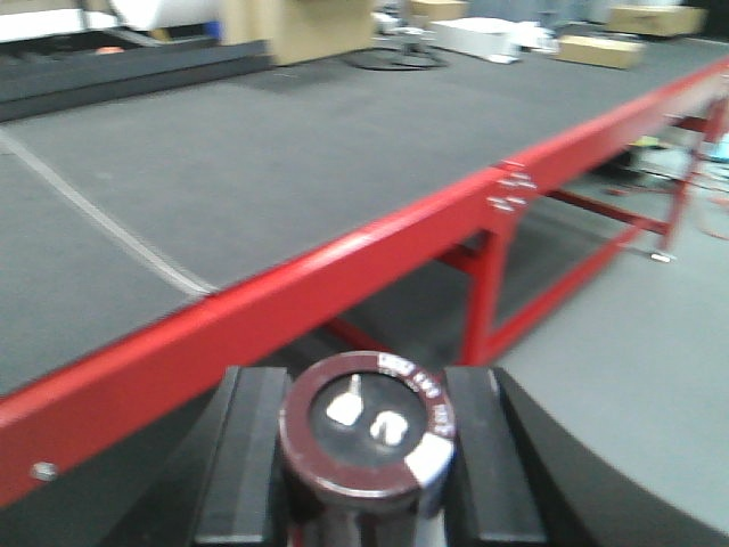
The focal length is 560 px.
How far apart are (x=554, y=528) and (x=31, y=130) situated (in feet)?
4.100

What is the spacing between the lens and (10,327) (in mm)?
548

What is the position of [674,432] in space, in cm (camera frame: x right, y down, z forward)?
(135.1, 77.3, 244.9)

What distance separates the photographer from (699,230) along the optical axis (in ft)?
14.095

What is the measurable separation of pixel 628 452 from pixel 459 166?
6.336 ft

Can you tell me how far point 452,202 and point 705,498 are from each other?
202.5 centimetres

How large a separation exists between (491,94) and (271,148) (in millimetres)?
646

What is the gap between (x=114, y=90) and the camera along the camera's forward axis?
1268 millimetres

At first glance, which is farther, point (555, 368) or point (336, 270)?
point (555, 368)

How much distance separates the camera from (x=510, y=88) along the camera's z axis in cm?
145.8

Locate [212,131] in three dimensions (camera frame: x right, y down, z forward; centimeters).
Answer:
(-30.1, -24.6, 112.3)

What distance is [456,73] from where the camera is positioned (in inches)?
63.95

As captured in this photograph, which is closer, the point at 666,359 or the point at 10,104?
the point at 10,104

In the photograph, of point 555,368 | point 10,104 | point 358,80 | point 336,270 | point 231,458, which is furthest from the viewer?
point 555,368

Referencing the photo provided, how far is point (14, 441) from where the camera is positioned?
476mm

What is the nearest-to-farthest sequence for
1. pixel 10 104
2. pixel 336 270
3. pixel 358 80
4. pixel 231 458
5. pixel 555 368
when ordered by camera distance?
pixel 231 458, pixel 336 270, pixel 10 104, pixel 358 80, pixel 555 368

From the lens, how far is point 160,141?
3.477 feet

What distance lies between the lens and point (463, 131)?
113.0 centimetres

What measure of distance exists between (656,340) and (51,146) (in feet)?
9.981

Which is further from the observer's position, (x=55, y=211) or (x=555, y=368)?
(x=555, y=368)

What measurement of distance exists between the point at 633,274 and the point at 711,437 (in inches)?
58.66

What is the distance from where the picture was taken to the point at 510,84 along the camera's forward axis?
149.7 centimetres

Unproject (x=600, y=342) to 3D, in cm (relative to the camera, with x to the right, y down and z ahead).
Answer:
(128.3, 47.5, 304.5)
